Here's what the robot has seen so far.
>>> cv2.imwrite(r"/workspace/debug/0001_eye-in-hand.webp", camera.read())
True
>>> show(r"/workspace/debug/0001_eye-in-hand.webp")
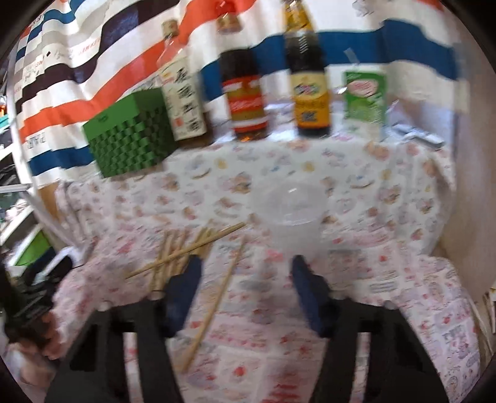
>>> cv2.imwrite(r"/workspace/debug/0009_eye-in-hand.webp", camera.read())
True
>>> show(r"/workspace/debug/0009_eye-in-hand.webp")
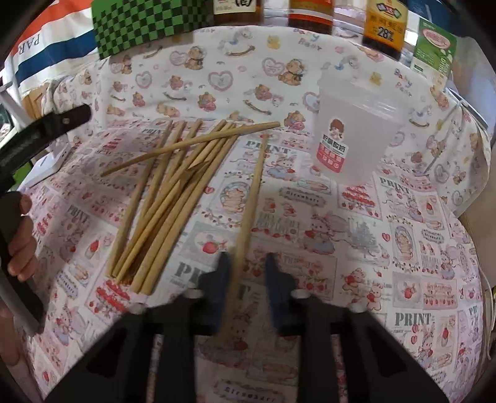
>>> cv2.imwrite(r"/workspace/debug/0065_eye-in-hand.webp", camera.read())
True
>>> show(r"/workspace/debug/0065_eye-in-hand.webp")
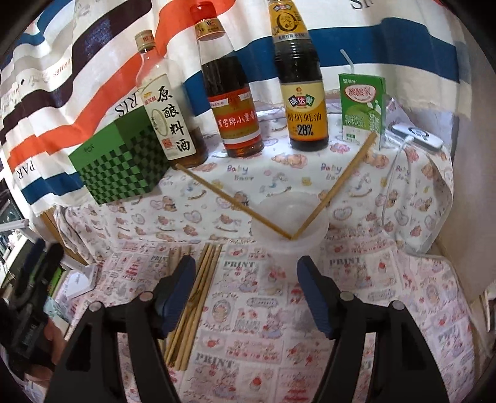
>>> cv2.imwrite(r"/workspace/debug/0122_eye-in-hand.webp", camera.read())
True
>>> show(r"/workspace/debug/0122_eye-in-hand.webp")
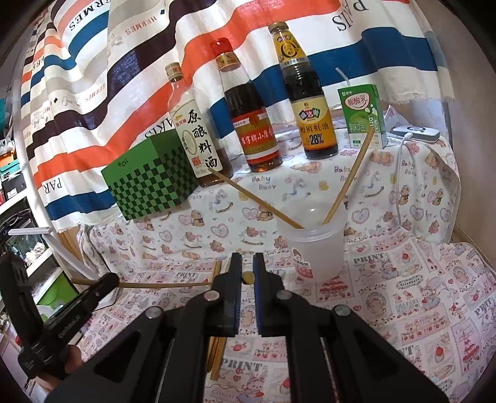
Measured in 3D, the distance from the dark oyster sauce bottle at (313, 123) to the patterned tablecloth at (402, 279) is 264 mm.
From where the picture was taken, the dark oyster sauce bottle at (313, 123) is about 254 mm away.
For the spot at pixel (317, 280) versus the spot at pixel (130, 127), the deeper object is the spot at pixel (130, 127).
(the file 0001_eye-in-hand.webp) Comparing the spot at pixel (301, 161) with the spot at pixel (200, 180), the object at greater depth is the spot at pixel (200, 180).
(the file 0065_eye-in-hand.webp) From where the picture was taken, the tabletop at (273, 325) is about 215 mm away.
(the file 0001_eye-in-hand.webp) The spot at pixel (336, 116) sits 302 mm from the camera.
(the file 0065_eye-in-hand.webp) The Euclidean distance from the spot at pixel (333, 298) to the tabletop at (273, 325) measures 183 mm.
